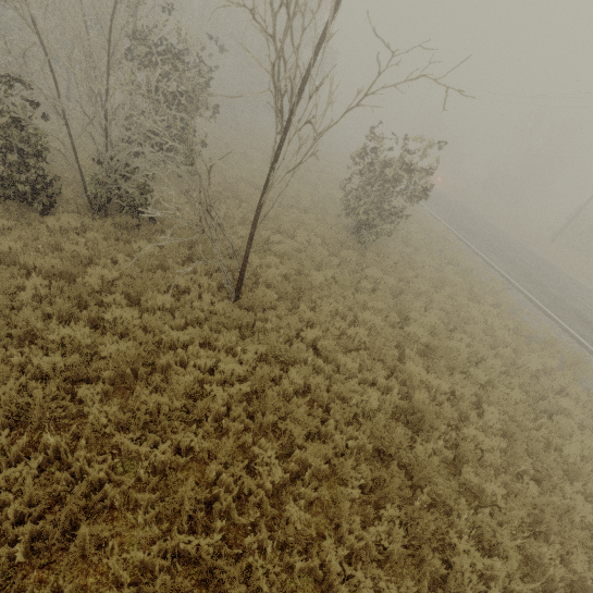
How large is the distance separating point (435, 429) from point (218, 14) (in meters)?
28.0

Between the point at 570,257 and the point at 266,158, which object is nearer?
the point at 266,158

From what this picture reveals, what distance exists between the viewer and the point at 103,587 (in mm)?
3890

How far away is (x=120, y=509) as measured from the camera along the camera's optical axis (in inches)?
181

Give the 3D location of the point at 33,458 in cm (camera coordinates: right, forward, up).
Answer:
(-357, 454, -220)

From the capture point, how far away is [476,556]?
16.3 feet

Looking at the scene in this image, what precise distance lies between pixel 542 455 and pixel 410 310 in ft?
17.4

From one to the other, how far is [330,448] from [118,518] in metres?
3.45

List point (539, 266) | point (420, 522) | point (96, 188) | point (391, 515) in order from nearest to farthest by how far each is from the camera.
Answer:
1. point (420, 522)
2. point (391, 515)
3. point (96, 188)
4. point (539, 266)

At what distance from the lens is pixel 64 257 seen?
27.1 ft

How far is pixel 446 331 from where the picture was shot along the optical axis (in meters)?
10.8

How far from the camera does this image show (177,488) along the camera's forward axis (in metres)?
4.78

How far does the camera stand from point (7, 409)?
5.01 metres

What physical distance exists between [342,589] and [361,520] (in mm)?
1295

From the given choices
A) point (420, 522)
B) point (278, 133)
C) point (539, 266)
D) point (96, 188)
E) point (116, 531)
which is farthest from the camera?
point (539, 266)

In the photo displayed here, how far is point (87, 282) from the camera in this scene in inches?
306

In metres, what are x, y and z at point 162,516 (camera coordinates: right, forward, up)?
(-1.86, 4.69, -3.06)

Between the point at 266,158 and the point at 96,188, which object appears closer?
the point at 96,188

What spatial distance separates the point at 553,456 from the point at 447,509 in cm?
353

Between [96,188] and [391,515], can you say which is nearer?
[391,515]

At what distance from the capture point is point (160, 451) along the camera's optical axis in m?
5.22

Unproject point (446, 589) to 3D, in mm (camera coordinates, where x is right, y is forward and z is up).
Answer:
(2192, 4995, -4284)
